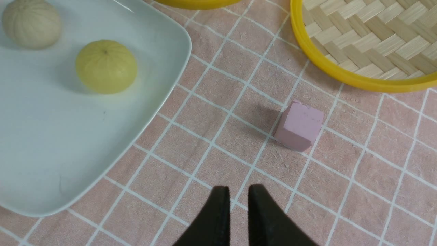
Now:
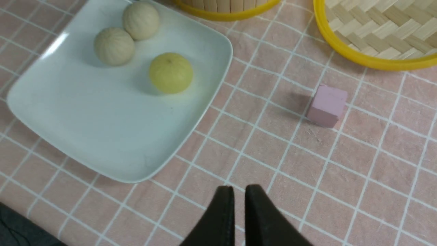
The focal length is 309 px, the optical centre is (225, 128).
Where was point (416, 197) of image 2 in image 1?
[388, 240]
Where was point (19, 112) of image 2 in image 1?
out of view
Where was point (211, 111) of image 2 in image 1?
[158, 120]
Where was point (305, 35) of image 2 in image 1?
[278, 38]
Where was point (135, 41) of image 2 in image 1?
[62, 19]
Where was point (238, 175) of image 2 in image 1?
[186, 206]
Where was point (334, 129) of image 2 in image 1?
[303, 153]
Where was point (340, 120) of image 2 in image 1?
[312, 144]
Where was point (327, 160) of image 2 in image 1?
[294, 190]
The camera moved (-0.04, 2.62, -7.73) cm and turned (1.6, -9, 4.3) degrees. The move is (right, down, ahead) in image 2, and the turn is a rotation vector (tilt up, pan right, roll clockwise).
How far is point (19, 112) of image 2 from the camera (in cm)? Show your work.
In image 1: out of view, so can't triangulate
Depth by eye: about 39.7 cm
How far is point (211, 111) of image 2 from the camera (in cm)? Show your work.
In image 1: (158, 120)
Lens distortion: small
Without the rotation = (158, 120) rotated by (-1.6, 9, -4.3) degrees = (207, 132)
Parallax in y = 132 - 111 = 21 px
Pixels from centre = 132 - 128 = 4 px
Depth = (focal length * move down - pixels from centre * move ahead) / parallax = (309 * 2.62 - 4 * (-7.73)) / 21 = (809.58 - (-30.92)) / 21 = 840.5 / 21 = 40.0 cm
